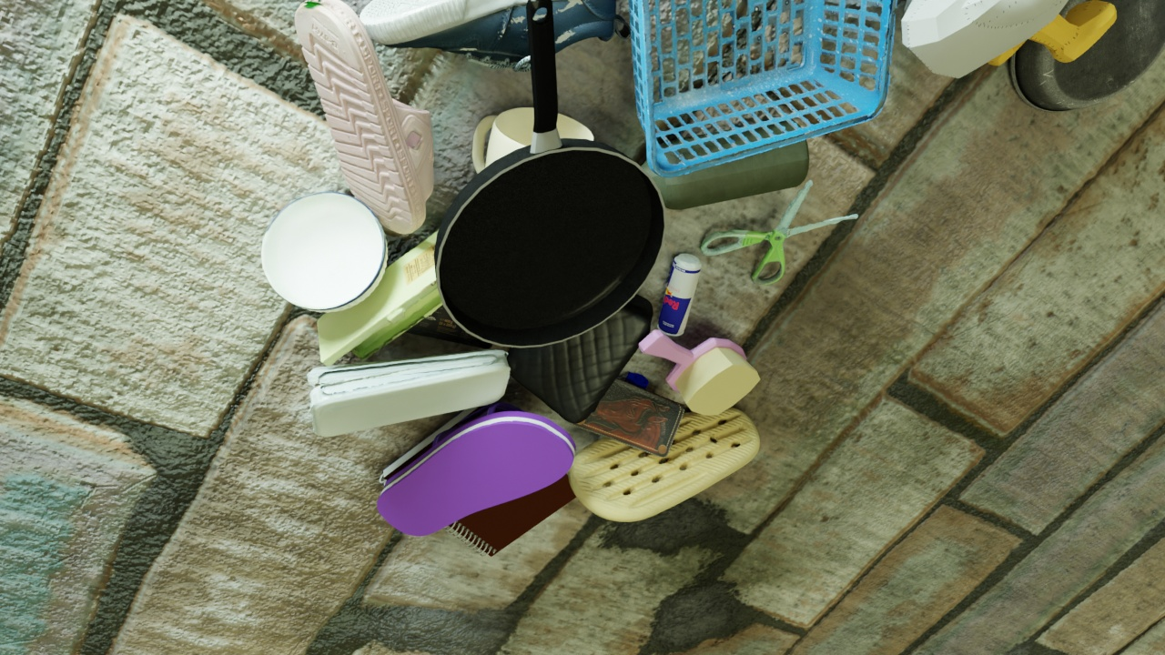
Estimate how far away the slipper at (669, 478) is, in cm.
104.8
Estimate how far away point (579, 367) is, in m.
0.885
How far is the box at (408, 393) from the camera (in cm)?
87.3
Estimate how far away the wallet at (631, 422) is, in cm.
100.5
